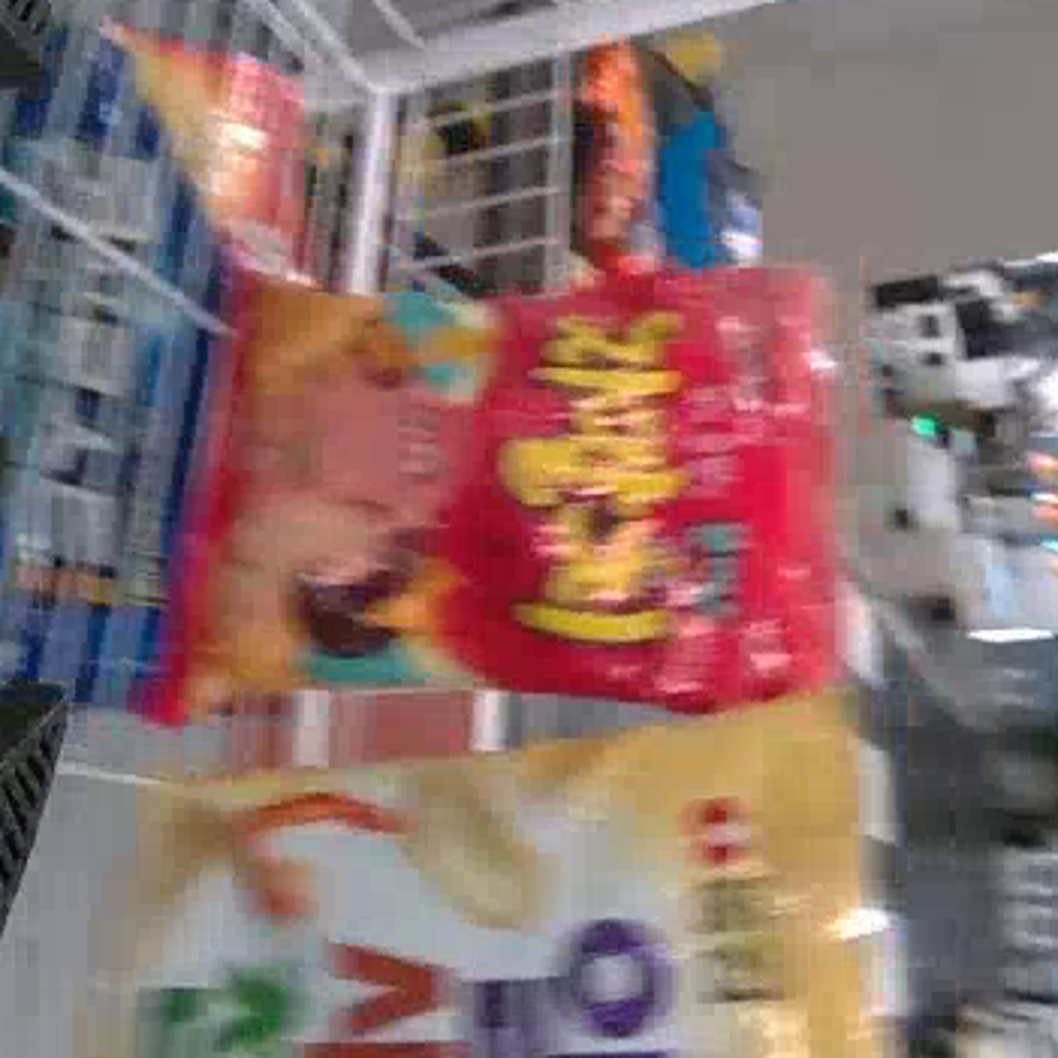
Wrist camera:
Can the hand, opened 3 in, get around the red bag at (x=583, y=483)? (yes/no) no
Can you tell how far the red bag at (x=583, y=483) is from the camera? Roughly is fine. approximately 38 cm
